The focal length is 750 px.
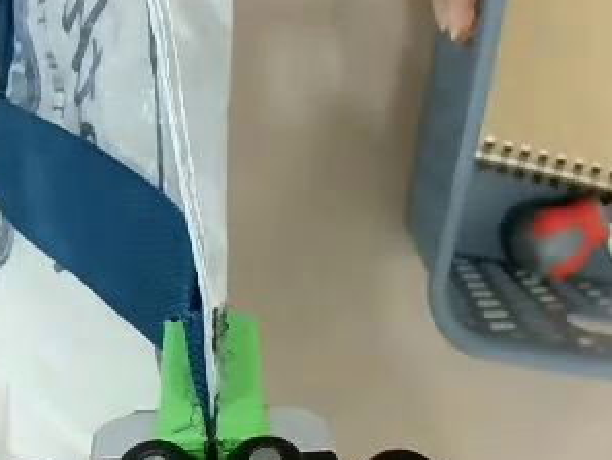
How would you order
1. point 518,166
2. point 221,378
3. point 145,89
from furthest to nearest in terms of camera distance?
point 518,166
point 145,89
point 221,378

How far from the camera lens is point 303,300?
379 millimetres

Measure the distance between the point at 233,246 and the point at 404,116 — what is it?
10.6cm

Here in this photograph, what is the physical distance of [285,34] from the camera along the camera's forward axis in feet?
1.158

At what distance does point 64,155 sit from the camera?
0.584 ft

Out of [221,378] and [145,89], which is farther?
[145,89]

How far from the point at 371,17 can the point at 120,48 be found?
0.708 feet

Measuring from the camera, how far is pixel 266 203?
1.209 feet

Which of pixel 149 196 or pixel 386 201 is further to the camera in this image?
pixel 386 201

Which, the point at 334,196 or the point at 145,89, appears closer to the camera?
the point at 145,89

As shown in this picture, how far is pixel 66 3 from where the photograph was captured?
0.576ft

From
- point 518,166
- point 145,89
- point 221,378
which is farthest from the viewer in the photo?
point 518,166

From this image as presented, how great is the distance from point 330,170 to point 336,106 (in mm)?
31

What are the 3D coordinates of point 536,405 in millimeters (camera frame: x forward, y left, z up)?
(396, -129, -97)

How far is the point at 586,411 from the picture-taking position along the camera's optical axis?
1.309ft

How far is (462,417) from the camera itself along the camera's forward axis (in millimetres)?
396

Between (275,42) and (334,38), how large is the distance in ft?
0.095

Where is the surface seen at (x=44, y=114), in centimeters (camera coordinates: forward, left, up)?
(19.5, 7.2, 3.2)

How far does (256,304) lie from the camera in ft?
1.242

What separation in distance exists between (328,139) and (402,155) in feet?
0.123

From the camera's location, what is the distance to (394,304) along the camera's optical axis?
15.00 inches

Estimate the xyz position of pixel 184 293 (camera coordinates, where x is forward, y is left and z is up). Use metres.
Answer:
(0.138, 0.023, -0.012)
